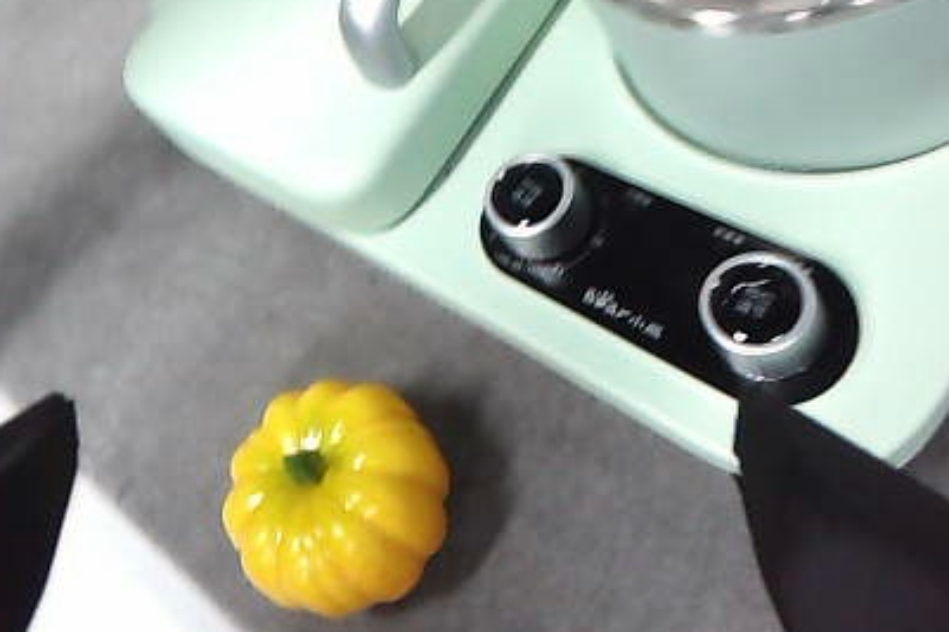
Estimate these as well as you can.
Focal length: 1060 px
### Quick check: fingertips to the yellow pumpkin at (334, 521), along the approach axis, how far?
19.1 cm

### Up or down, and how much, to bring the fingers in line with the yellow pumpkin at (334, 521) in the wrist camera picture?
down 17.1 cm

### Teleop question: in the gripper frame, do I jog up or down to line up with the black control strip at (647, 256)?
down

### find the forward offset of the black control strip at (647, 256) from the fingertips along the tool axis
21.3 cm

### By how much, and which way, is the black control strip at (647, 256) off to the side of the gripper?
right 7.9 cm

